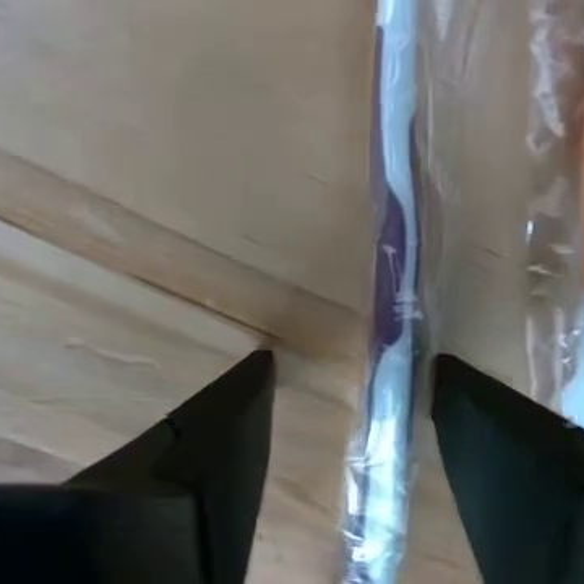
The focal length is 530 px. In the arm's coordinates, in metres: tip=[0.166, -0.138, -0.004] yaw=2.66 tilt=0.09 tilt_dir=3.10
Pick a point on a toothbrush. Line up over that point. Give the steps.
Toothbrush: at (382, 443)
Where the gripper would land: (357, 388)
Error right in the image: about 0.005 m
Error up in the image: about -0.012 m
Image right, in the arm's axes = (cos(yaw), sin(yaw)) = (cos(2.66), sin(2.66)) = (-0.886, 0.463)
Image up, in the arm's axes = (-sin(yaw), cos(yaw)) = (-0.463, -0.886)
Move = error right * image right + error up * image up = 0.005 * (-0.886, 0.463) + (-0.012) * (-0.463, -0.886) = (0.001, 0.013) m
Target = tip + move = (0.166, -0.138) + (0.001, 0.013) = (0.167, -0.125) m
Length of the move = sqrt(0.001^2 + 0.013^2) = 0.013 m
Lined up before moving (within 0.02 m)? 0.013 < 0.02, so yes
